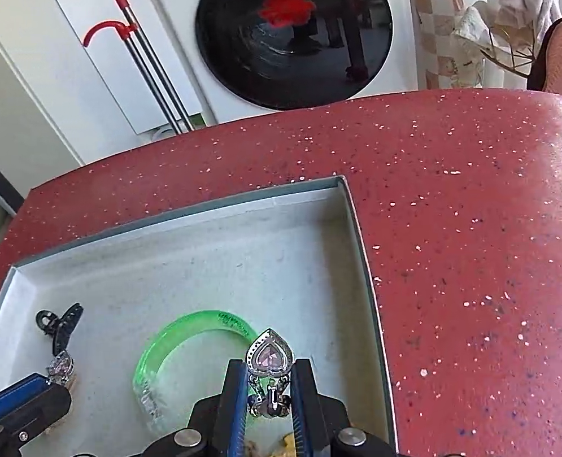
Which has the lower depth value, pixel (342, 312) or pixel (203, 233)? Format: JSON
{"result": "pixel (342, 312)"}
camera to pixel (264, 45) distance pls
Measure in m. Format: JSON
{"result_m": 0.82}
Which object lies further away from the lens, pixel (10, 119) or pixel (157, 355)? Format: JSON
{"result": "pixel (10, 119)"}
Seen from the camera, which is farther off, pixel (431, 85) or pixel (20, 392)? Format: JSON
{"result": "pixel (431, 85)"}
How far are pixel (157, 355) and pixel (20, 392) from each other (m)? Format: JSON
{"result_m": 0.08}
